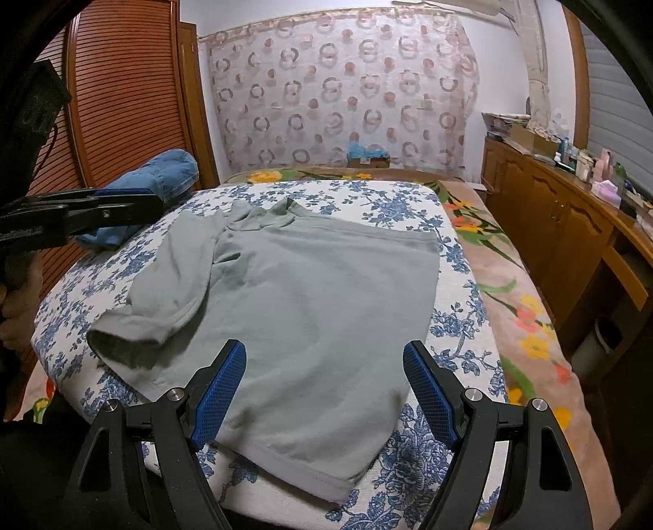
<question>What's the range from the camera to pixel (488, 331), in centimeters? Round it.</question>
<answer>16 cm</answer>
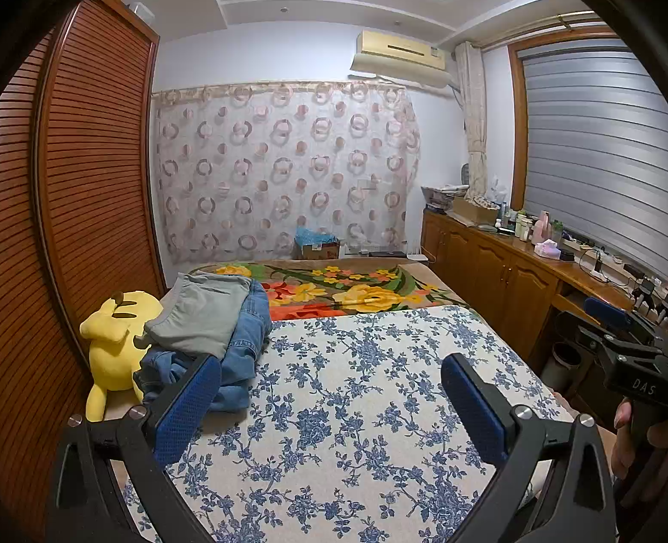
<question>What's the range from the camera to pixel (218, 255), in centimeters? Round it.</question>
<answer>213 cm</answer>
